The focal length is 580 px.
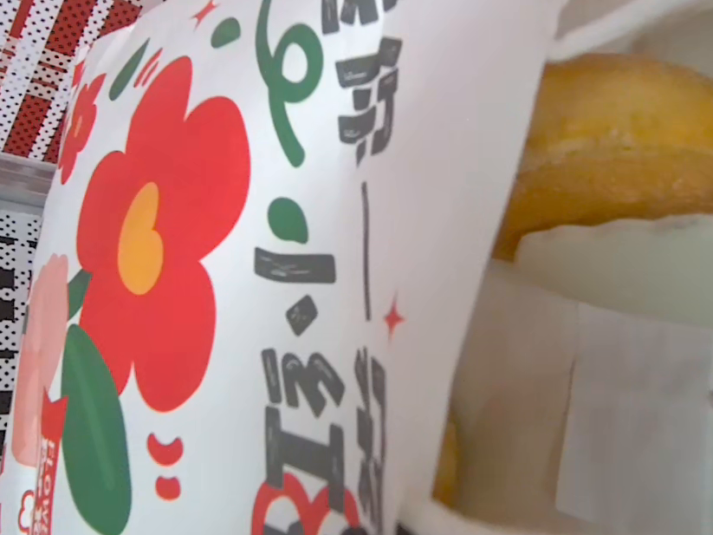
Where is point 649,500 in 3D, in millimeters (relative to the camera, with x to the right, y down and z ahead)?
(88, 65, 176)

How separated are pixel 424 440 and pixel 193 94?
0.402 feet

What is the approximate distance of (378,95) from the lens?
116mm

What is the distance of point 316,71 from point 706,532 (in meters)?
0.16

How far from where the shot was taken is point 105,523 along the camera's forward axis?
0.17 metres

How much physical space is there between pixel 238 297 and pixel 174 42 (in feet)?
0.29

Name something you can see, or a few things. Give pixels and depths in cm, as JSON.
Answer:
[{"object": "paper bag", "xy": [256, 254], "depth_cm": 14.1}]

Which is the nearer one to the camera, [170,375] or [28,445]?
[170,375]

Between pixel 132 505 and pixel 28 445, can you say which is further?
pixel 28 445

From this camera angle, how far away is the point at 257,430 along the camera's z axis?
0.432ft

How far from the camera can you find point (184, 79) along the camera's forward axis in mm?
173

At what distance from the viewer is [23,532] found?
0.695ft

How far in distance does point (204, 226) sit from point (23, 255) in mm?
476

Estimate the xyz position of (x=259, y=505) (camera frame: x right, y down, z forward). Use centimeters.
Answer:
(-2.0, 4.6, 12.8)

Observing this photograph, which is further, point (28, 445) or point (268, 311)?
point (28, 445)

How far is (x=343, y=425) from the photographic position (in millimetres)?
112

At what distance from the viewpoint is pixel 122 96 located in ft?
0.66

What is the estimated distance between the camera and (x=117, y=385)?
176 mm
